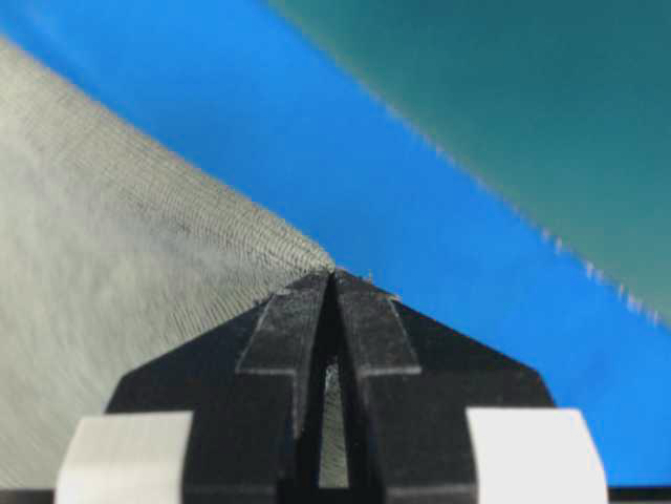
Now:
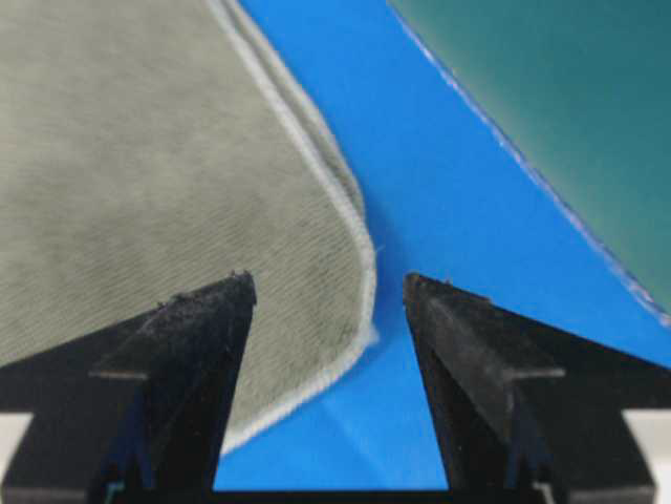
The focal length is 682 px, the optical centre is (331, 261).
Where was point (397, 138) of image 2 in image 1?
[357, 142]
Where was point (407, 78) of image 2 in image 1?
[358, 106]
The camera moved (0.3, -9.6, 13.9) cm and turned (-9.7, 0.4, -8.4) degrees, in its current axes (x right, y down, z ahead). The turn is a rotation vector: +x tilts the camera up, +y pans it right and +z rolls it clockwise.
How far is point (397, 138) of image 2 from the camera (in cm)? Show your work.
Same point in image 1: (357, 142)
Lens distortion: small
Corrected for the turn = (357, 142) rotated by (9.7, -0.4, 8.4) degrees = (380, 24)
Parallax in y = 24 - 138 = -114 px
Pixels from centre = 24 - 261 = -237 px
Depth = (focal length * move down - pixels from centre * move ahead) / parallax = (682 * (-9.6) - (-237) * 13.9) / (-114) = (-6547.2 - (-3294.3)) / (-114) = -3252.9 / (-114) = 28.5 cm
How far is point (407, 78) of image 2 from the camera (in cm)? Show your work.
Same point in image 1: (358, 106)
Lens distortion: small
Corrected for the turn = (358, 106) rotated by (9.7, -0.4, 8.4) degrees = (387, -15)
Parallax in y = -15 - 78 = -93 px
Pixels from centre = -15 - 261 = -276 px
Depth = (focal length * move down - pixels from centre * move ahead) / parallax = (682 * (-9.6) - (-276) * 13.9) / (-93) = (-6547.2 - (-3836.4)) / (-93) = -2710.8 / (-93) = 29.1 cm
